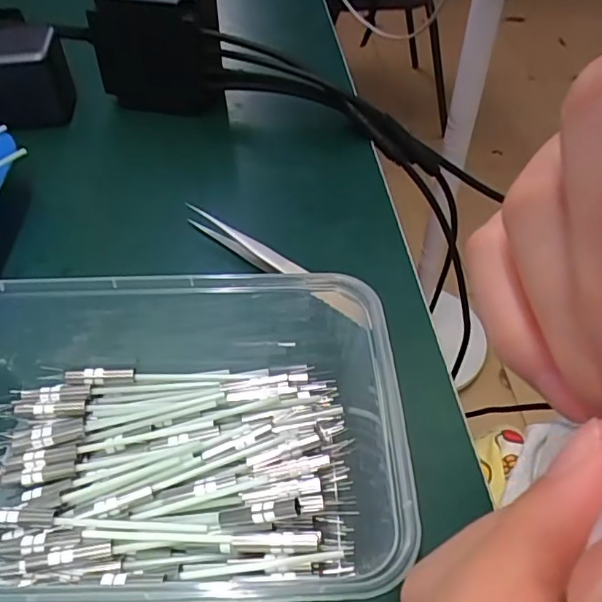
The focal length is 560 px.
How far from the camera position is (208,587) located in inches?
6.87

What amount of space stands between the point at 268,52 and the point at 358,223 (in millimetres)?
127

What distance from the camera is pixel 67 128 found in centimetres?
40.8

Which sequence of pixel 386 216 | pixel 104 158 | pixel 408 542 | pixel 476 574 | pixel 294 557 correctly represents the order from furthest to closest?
1. pixel 104 158
2. pixel 386 216
3. pixel 294 557
4. pixel 408 542
5. pixel 476 574

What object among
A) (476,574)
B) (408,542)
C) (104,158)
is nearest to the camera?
(476,574)

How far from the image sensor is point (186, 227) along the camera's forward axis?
0.327 m

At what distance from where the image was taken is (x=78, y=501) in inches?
7.73

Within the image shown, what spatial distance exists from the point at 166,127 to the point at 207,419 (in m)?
0.263

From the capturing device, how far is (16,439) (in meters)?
0.213

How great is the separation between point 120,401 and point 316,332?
0.088m

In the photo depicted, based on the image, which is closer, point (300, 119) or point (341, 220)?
point (341, 220)

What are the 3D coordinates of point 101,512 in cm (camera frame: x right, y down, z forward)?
(-7.1, 7.5, 19.2)

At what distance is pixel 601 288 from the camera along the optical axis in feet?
0.265

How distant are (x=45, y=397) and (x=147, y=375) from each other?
0.137 ft

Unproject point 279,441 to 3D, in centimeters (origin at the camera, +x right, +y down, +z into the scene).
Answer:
(-0.8, 5.3, 20.8)

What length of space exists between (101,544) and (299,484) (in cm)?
7.1

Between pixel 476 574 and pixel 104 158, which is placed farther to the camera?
pixel 104 158

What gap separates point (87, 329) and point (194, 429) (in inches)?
2.87

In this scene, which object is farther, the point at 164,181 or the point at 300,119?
the point at 300,119

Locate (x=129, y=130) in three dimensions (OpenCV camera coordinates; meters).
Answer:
(-0.124, -0.123, 0.404)

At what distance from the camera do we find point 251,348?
0.242 meters

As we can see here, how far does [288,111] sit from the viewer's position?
40.0 cm

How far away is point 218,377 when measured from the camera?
0.751 ft
